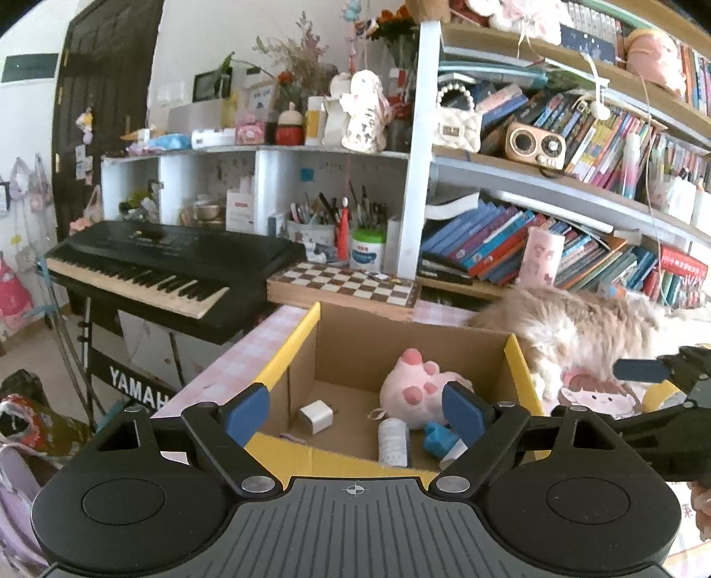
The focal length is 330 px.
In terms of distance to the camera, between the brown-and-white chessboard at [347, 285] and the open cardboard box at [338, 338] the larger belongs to the brown-and-white chessboard.
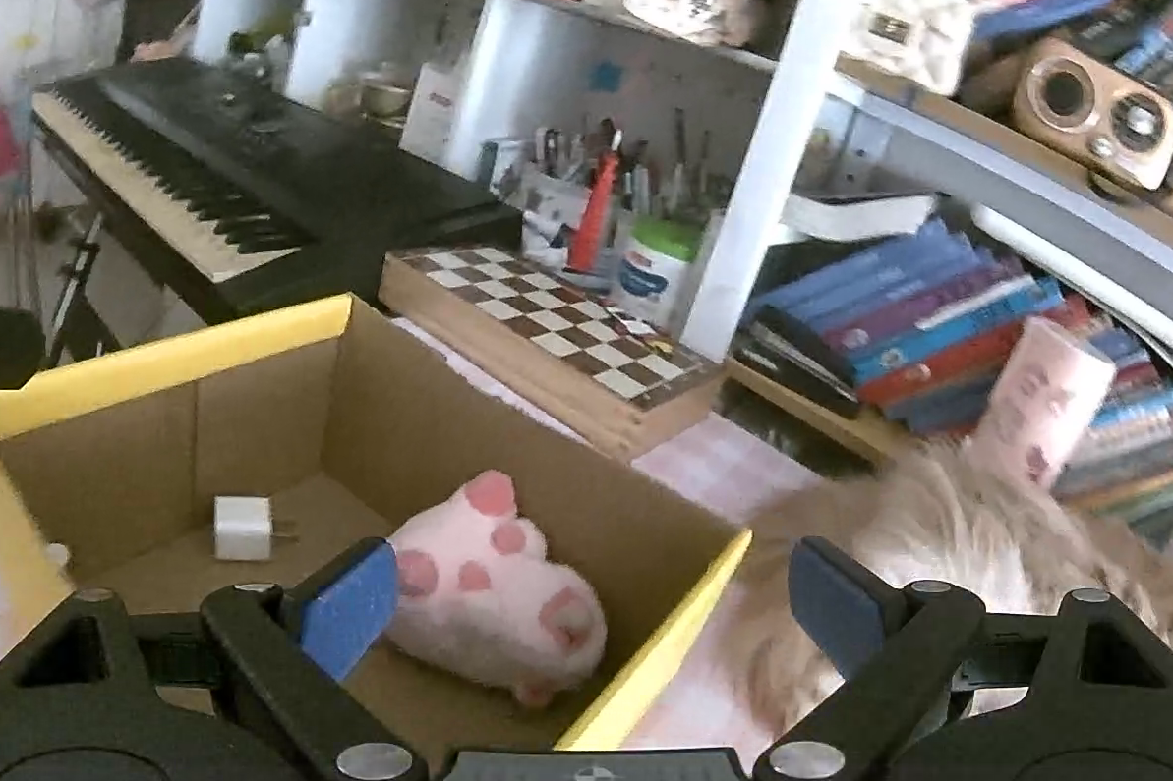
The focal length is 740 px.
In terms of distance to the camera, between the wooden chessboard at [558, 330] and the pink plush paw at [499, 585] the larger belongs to the wooden chessboard.
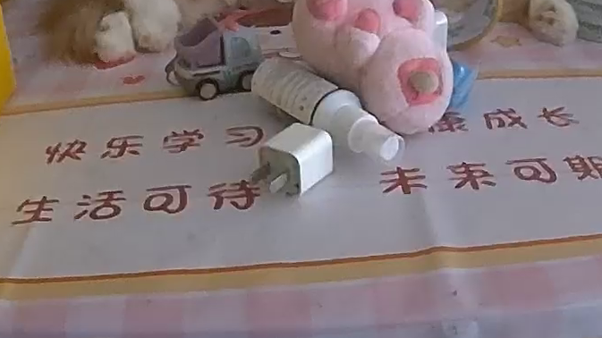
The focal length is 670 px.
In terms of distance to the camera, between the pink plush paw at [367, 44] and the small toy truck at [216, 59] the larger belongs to the small toy truck.
